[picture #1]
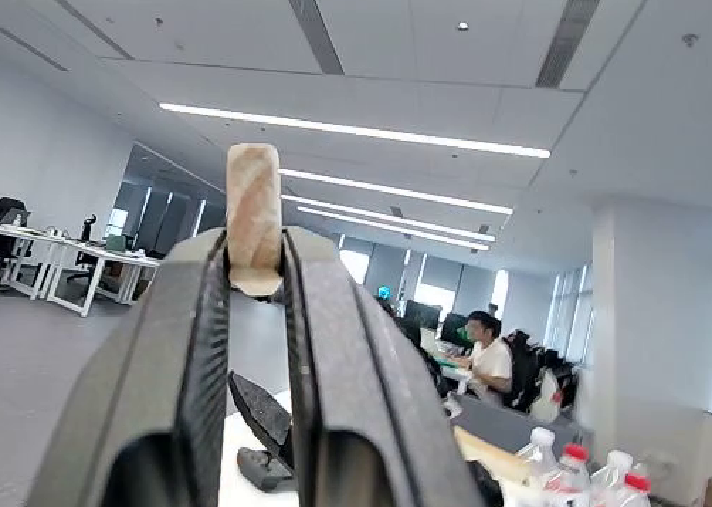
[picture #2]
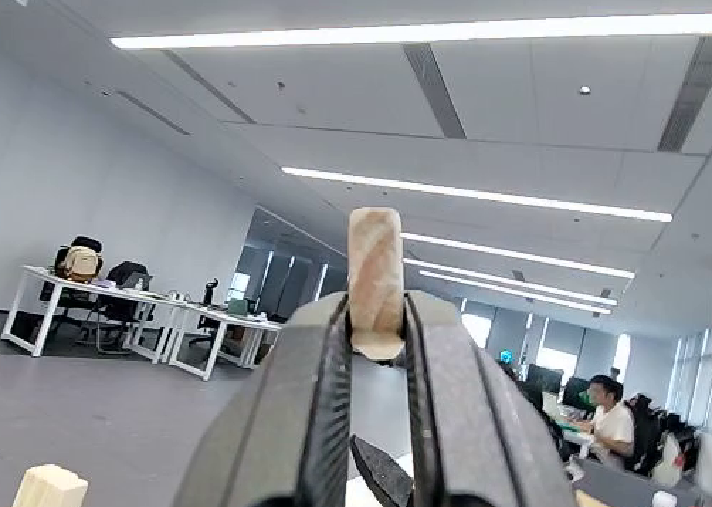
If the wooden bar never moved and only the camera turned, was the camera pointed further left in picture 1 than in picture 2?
No

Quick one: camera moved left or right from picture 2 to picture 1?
Right

